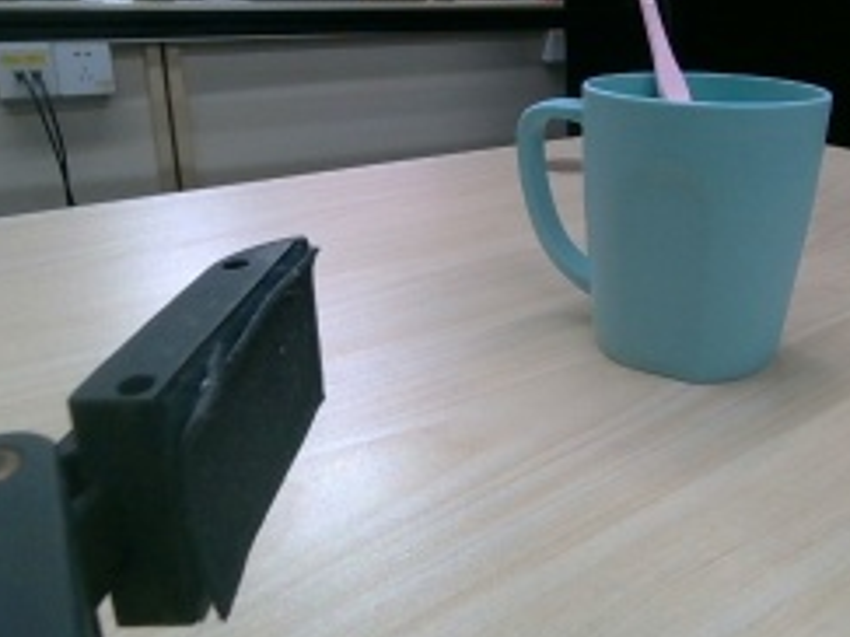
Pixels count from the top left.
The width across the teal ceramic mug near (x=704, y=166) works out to 4.2 inches.
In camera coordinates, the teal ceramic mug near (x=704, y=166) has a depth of 9.5 inches.
